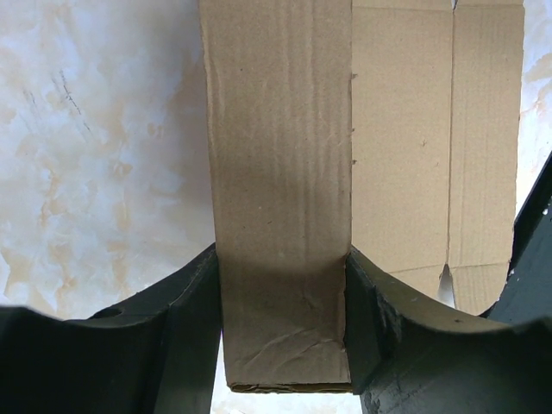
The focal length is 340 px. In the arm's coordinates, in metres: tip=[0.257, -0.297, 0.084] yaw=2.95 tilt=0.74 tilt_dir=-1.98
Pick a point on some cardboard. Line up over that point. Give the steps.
Cardboard: at (279, 53)
Going straight down, the gripper lands at: (282, 250)
Offset right in the image: about -0.007 m
Offset up in the image: about 0.073 m
Image right, in the arm's axes = (cos(yaw), sin(yaw)) = (cos(2.95), sin(2.95)) = (-0.982, 0.190)
Image up, in the arm's axes = (-sin(yaw), cos(yaw)) = (-0.190, -0.982)
Move = offset right * image right + offset up * image up = -0.007 * (-0.982, 0.190) + 0.073 * (-0.190, -0.982) = (-0.007, -0.073) m
Target = tip + move = (0.257, -0.297) + (-0.007, -0.073) = (0.250, -0.370) m
Length of the move = sqrt((-0.007)^2 + (-0.073)^2) = 0.073 m
Lined up already (within 0.02 m)? 0.073 >= 0.02, so no
